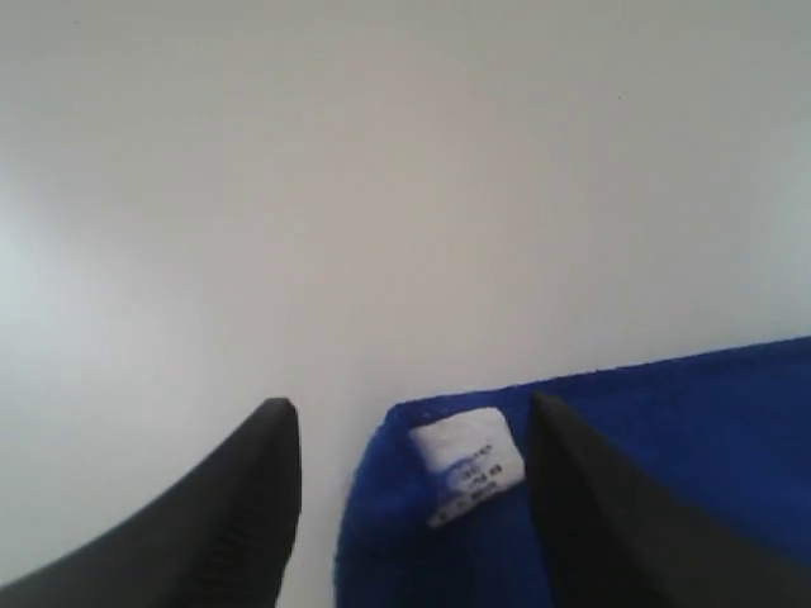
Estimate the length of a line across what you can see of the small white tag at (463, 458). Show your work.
True size: about 2.2 cm
Edges: (449, 416), (479, 501)
Apparent size = sqrt((479 - 449)^2 + (501 - 416)^2) = 90 px
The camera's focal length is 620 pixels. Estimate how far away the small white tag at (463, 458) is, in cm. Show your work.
Distance from the camera = focal length * true size / apparent size = 620 * 2.2 / 90 = 15.2 cm
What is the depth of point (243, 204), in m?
0.208
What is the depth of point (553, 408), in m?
0.109
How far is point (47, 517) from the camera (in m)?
0.162
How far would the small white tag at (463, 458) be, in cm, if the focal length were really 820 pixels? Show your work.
Distance from the camera = focal length * true size / apparent size = 820 * 2.2 / 90 = 20.0 cm
